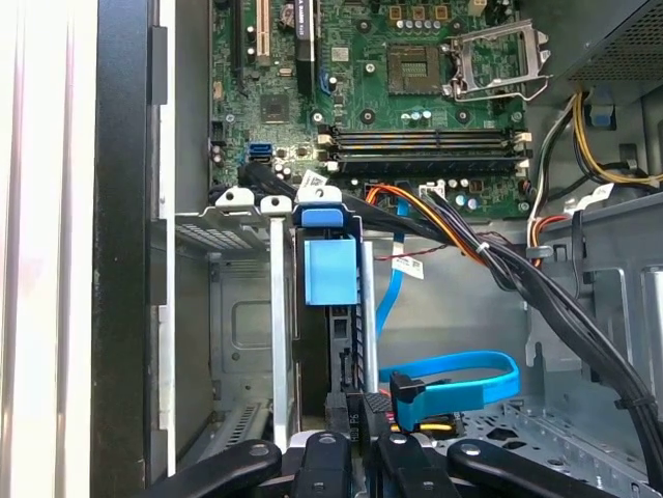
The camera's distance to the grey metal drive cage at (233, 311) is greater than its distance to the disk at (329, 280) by 15.0 centimeters.
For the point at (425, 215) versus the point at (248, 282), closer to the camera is the point at (425, 215).
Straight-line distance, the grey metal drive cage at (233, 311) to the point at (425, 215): 15.9 centimeters.
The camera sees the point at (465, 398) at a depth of 12.5 centimeters.
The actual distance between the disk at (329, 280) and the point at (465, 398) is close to 6.6 centimeters.
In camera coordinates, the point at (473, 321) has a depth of 32.5 centimeters.
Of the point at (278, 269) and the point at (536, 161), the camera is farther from the point at (536, 161).
